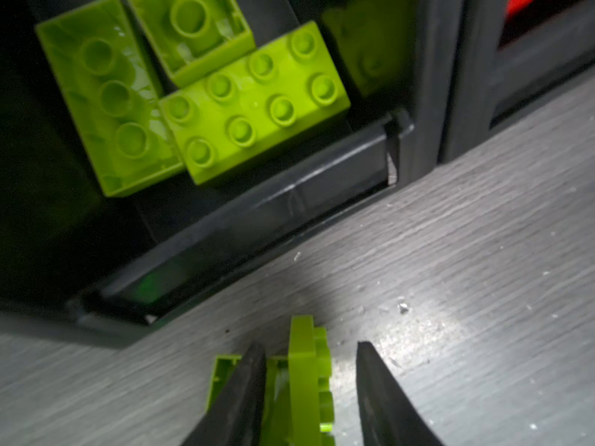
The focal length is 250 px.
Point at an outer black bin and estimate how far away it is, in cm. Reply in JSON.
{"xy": [65, 263], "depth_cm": 7.1}
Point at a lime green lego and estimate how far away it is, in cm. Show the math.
Location: (105, 77)
Opposite edges: (71, 114), (156, 79)
Size in pixels = sqrt((156 - 71)**2 + (114 - 79)**2) = 92 px
Physical size ~ 3.2 cm
Distance = focal length * physical size / size in pixels = 250 * 3.2 / 92 = 8.7 cm
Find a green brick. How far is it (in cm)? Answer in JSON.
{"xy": [200, 36], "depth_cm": 8.7}
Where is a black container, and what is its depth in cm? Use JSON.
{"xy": [523, 58], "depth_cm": 6.4}
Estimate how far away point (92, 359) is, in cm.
11.1
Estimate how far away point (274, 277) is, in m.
0.112
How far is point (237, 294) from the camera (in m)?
0.112
